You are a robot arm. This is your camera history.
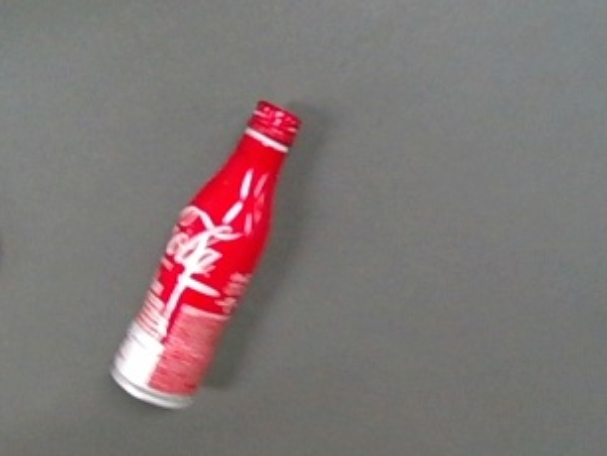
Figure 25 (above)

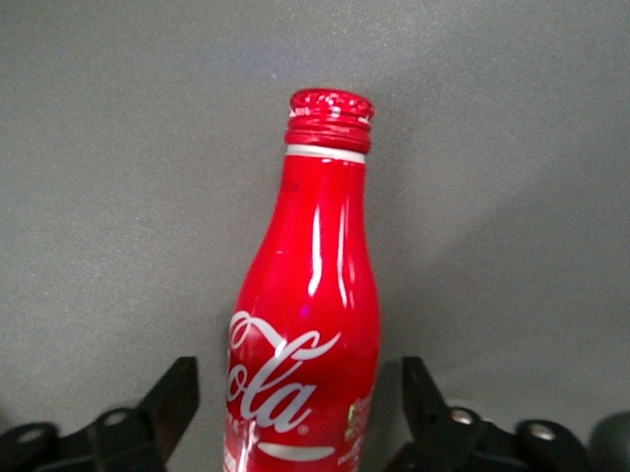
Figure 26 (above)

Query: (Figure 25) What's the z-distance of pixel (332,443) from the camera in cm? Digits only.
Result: 49.1
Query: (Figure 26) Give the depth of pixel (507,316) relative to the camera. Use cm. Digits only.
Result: 15.4
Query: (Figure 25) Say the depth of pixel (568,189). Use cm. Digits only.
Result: 47.3
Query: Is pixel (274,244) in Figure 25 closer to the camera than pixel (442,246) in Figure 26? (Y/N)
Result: N
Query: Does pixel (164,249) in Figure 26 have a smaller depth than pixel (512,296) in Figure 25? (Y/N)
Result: Y
